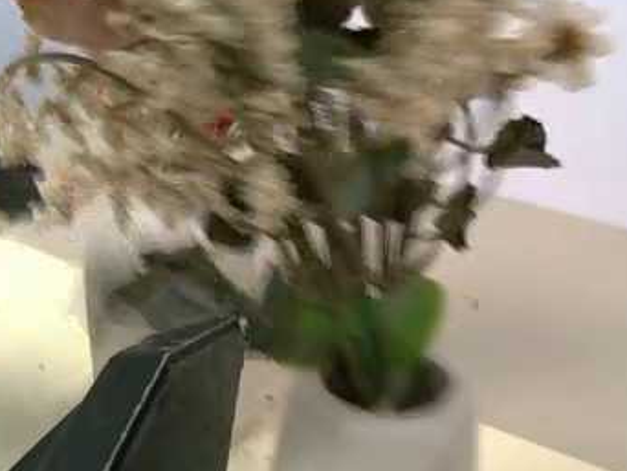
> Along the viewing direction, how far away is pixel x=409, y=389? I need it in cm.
Around 17.6 cm
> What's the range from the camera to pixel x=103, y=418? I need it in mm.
Around 70 mm
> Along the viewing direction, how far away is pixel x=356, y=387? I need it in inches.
Around 6.8 in
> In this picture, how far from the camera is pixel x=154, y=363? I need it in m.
Around 0.078 m
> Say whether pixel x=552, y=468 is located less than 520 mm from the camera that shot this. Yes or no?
Yes
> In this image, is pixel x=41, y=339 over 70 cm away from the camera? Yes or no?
No
